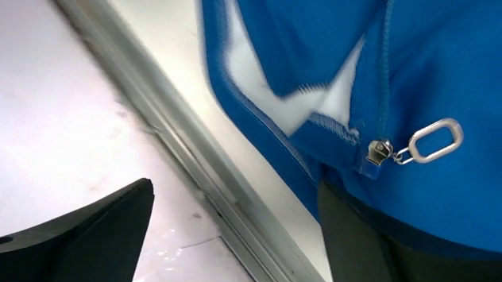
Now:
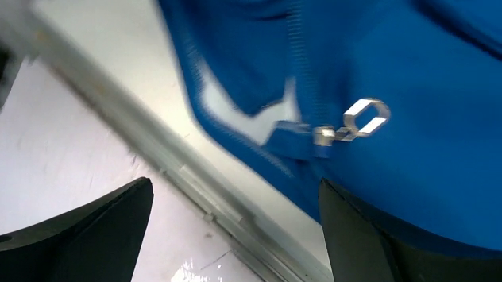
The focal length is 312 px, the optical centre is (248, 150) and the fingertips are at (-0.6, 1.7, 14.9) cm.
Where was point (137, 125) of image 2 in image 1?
[132, 70]
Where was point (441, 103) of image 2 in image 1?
out of view
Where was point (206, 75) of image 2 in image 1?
[236, 31]
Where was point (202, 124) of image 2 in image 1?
[217, 91]
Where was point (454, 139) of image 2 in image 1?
out of view
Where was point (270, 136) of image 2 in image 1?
[299, 127]
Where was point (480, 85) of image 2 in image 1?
out of view
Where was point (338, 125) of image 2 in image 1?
[397, 144]
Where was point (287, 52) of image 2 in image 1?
[360, 36]
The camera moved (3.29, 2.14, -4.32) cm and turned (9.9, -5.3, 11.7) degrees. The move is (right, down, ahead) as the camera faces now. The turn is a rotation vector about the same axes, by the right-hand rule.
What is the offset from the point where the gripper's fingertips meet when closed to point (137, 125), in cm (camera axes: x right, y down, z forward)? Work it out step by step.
Match in image 1: (132, 70)
Lens distortion: small
Without the rotation = (132, 70) rotated by (-9.9, 5.3, -11.7) degrees = (158, 148)
Shift in y = 148 - 125 = 23 px
Pixels from centre = 148 - 150 = -2 px
Depth = (focal length × move down - pixels from centre × move ahead) / shift = (312 × 2.14 - (-2) × (-4.32)) / 23 = (667.68 - 8.64) / 23 = 659.04 / 23 = 28.7 cm
Right of the camera = (x - centre x) × depth / focal length = (137 - 248) × 28.7 / 312 = -10.2 cm
Down from the camera = (y - centre y) × depth / focal length = (125 - 150) × 28.7 / 312 = -2.3 cm
Offset = (right, down, depth) - fingertips = (-10.2, -2.3, 28.7) - (-0.6, 1.7, 14.9) = (-9.6, -4.0, 13.8) cm
Is that point where the fingertips would close? no
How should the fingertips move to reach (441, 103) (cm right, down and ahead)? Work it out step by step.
Match in image 1: out of view, so can't triangulate
Depth by eye ≈ 17.2 cm
Right of the camera ≈ 10.8 cm
Down from the camera ≈ -2.6 cm
Offset = (right, down, depth) - fingertips = (10.8, -2.6, 17.2) - (-0.6, 1.7, 14.9) = (11.4, -4.3, 2.3) cm
Is that point where the fingertips would close? no
